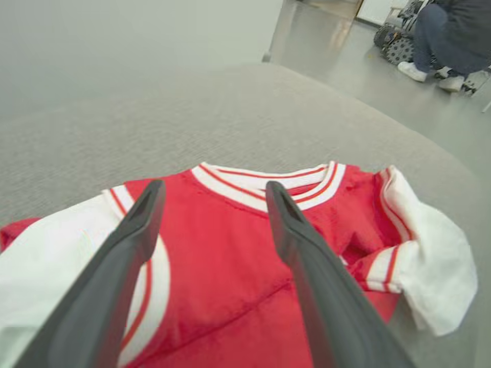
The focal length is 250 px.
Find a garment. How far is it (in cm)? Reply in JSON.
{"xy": [431, 42], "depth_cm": 182.6}
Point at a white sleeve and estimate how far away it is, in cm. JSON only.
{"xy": [54, 242], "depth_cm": 14.8}
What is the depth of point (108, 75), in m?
0.625
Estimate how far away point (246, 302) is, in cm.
15.0
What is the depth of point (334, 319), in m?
0.057
